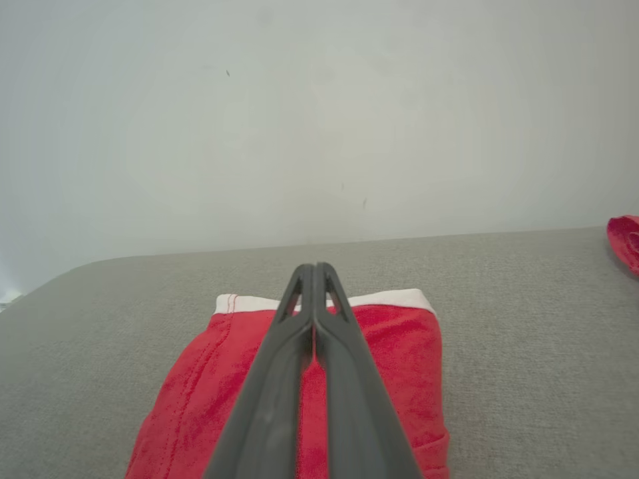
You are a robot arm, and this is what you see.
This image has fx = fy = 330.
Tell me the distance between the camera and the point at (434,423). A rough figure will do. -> 157 mm
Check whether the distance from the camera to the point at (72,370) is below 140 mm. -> no
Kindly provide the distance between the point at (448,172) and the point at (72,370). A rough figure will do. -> 544 mm
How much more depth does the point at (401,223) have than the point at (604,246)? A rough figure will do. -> 253 mm
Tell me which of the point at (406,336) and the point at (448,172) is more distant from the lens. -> the point at (448,172)
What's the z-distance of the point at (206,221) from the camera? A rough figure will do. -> 677 mm
